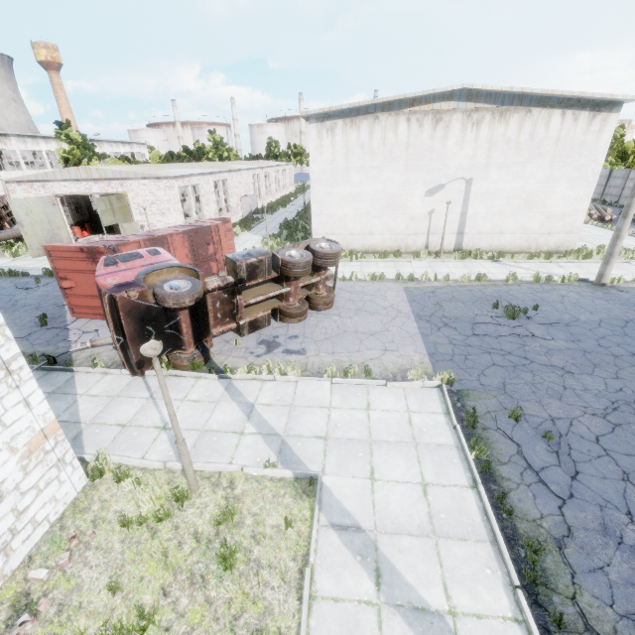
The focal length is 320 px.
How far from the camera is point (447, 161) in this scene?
18344 millimetres

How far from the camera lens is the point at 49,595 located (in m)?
4.81

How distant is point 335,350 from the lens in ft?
35.1

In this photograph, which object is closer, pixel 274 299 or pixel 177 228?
pixel 274 299

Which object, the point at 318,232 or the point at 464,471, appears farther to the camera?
the point at 318,232

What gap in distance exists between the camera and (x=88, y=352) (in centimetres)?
1103

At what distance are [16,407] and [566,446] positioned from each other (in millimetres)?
10493

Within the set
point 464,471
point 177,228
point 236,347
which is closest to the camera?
point 464,471

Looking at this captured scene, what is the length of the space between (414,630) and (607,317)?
13350mm

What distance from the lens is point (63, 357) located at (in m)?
10.8

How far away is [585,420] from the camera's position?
7.65 metres

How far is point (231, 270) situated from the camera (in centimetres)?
1052

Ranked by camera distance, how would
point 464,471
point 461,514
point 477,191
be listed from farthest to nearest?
point 477,191
point 464,471
point 461,514

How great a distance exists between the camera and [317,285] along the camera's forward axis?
13352mm

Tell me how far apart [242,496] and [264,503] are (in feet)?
1.53

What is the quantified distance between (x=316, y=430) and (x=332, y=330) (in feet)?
16.1

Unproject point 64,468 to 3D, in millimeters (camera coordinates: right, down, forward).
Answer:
(-4775, 2861, 6004)

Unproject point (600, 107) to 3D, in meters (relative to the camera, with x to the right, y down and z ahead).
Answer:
(14.75, -10.93, 16.53)

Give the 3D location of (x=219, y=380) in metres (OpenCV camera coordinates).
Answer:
(-2.90, 1.87, 9.42)

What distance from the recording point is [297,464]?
675 cm

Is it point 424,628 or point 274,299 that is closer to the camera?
point 424,628

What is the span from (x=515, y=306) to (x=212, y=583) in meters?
12.7

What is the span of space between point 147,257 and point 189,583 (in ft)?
28.3
